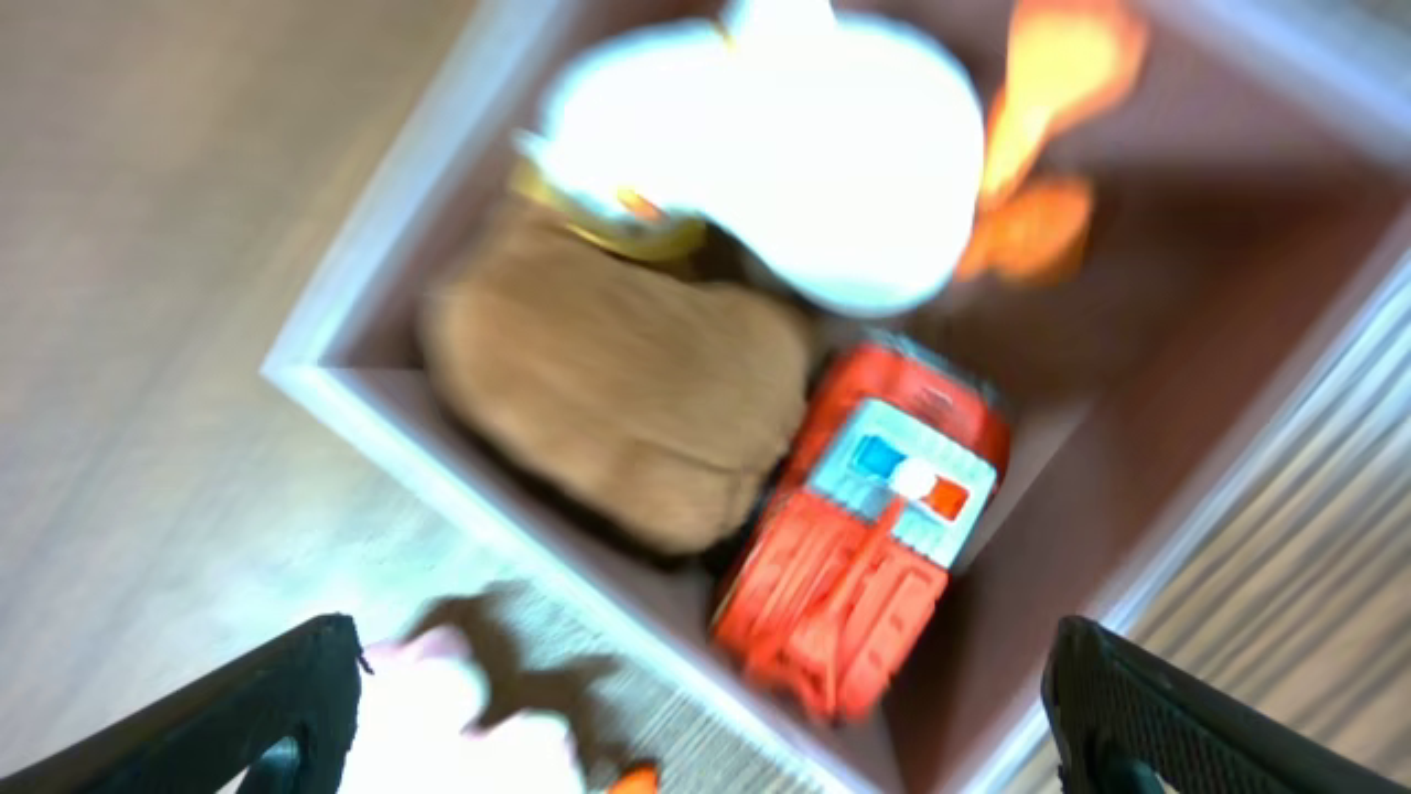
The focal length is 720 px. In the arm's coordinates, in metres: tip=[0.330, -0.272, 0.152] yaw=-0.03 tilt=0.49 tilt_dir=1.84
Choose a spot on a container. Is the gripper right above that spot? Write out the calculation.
Container: at (1149, 360)
Going straight down, the gripper lands at: (758, 531)
Offset right in the image ≈ 0.121 m
Offset up in the image ≈ 0.049 m
Image right, in the arm's axes = (cos(yaw), sin(yaw)) = (cos(-0.03), sin(-0.03)) = (1.000, -0.030)
Image up, in the arm's axes = (-sin(yaw), cos(yaw)) = (0.030, 1.000)
Move = offset right × image right + offset up × image up = 0.121 × (1.000, -0.030) + 0.049 × (0.030, 1.000) = (0.122, 0.045) m
Target = tip + move = (0.330, -0.272) + (0.122, 0.045) = (0.452, -0.227) m
Distance to move = √(0.122² + 0.045²) = 0.130 m
Lined up (within 0.02 m)? 0.130 ≥ 0.02, so no
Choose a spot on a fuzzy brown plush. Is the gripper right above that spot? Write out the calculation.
Fuzzy brown plush: at (620, 371)
Going straight down, the gripper lands at: (758, 531)
Offset right in the image ≈ -0.036 m
Offset up in the image ≈ 0.042 m
Image right, in the arm's axes = (cos(yaw), sin(yaw)) = (cos(-0.03), sin(-0.03)) = (1.000, -0.030)
Image up, in the arm's axes = (-sin(yaw), cos(yaw)) = (0.030, 1.000)
Move = offset right × image right + offset up × image up = -0.036 × (1.000, -0.030) + 0.042 × (0.030, 1.000) = (-0.035, 0.043) m
Target = tip + move = (0.330, -0.272) + (-0.035, 0.043) = (0.295, -0.229) m
Distance to move = √((-0.035)² + 0.043²) = 0.055 m
Lined up (within 0.02 m)? 0.055 ≥ 0.02, so no
